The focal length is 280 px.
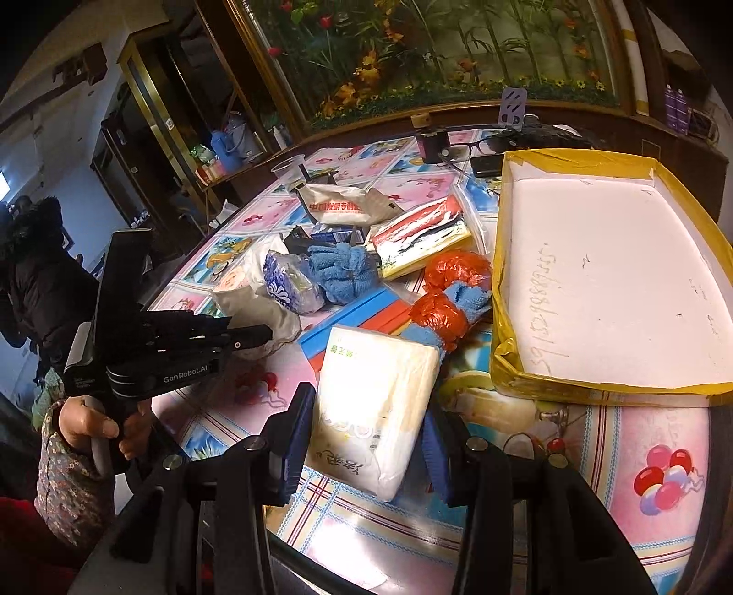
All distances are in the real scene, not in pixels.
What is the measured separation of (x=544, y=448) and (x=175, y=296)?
0.536 m

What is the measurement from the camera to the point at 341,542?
0.391 feet

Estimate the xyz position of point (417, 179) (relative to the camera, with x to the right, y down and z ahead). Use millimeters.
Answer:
(86, -212, 395)

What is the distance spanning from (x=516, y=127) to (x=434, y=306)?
383mm

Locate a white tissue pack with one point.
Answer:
(380, 366)

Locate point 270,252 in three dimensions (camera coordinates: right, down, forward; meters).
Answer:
(-0.091, -0.064, 0.267)

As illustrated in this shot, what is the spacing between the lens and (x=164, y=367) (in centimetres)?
14.2

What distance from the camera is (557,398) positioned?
118 mm

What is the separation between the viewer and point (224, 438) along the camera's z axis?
7.62 inches

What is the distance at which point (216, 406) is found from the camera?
220 millimetres

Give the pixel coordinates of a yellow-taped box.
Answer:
[609, 275]

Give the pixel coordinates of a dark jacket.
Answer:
(37, 275)

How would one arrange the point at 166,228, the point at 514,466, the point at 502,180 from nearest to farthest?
the point at 514,466 → the point at 502,180 → the point at 166,228

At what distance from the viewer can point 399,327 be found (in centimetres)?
19.1

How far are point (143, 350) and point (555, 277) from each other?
1.010 feet

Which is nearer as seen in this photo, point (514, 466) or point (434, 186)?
point (514, 466)

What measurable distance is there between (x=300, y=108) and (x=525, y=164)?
1596 mm

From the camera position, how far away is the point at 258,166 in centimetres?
148.6

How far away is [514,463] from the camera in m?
0.070

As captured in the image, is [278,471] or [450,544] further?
[450,544]
